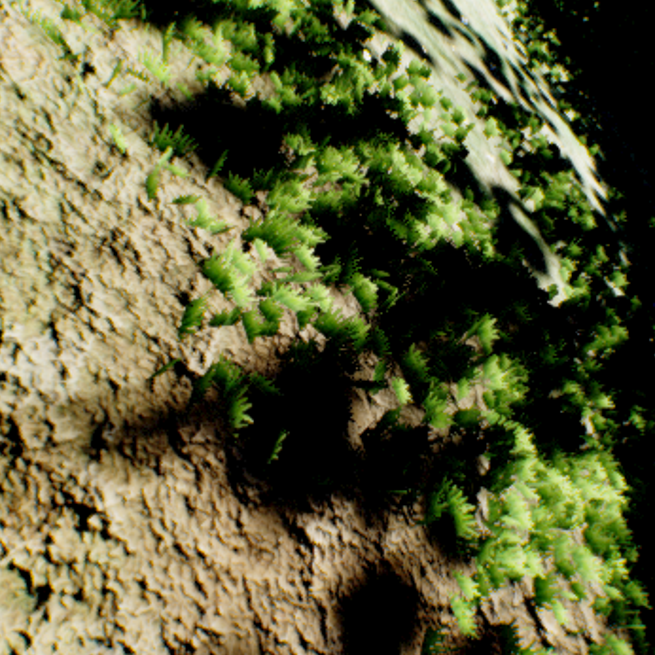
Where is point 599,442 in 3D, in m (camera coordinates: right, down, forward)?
(1.25, 0.52, 2.70)

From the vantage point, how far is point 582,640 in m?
2.03

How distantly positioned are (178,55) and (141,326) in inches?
40.7

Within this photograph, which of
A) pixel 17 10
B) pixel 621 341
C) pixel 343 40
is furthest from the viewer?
pixel 621 341

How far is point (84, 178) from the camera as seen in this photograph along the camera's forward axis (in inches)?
59.4

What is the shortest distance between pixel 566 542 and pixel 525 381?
24.2 inches

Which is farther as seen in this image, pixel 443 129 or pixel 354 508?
pixel 443 129

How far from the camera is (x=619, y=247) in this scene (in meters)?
5.03

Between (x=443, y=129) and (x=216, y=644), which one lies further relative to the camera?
(x=443, y=129)

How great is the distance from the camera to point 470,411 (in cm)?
202

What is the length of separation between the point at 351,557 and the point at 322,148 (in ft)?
4.52

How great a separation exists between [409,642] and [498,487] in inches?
24.4

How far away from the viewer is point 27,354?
1219mm

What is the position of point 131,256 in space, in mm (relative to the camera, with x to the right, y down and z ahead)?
(-466, -176, 1504)

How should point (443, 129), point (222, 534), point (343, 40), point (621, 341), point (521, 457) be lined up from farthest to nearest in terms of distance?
1. point (621, 341)
2. point (443, 129)
3. point (343, 40)
4. point (521, 457)
5. point (222, 534)

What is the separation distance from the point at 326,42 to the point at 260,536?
2.05 m

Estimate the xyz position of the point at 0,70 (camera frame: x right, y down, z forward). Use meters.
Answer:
(-0.77, -0.61, 1.48)

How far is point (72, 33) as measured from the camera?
1.71 meters

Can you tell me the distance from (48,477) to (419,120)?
2520 mm

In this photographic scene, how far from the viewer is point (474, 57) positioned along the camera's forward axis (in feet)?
14.4

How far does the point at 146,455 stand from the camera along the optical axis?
4.26 ft

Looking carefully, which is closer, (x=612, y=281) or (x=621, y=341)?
(x=621, y=341)

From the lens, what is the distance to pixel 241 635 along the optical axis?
1270 mm
